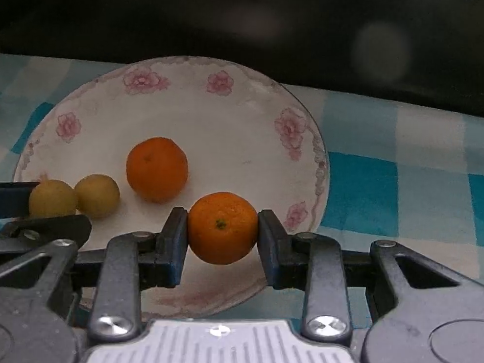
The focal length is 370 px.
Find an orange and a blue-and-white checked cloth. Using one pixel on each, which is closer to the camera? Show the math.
Orange: pixel (221, 222), depth ≈ 13.1 cm
Blue-and-white checked cloth: pixel (476, 194), depth ≈ 19.9 cm
Compare the depths: 13.1 < 19.9
Answer: orange
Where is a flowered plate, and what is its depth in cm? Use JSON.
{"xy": [248, 138], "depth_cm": 23.1}
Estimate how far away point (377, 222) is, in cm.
19.7
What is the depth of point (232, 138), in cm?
23.3
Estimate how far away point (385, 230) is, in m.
0.193
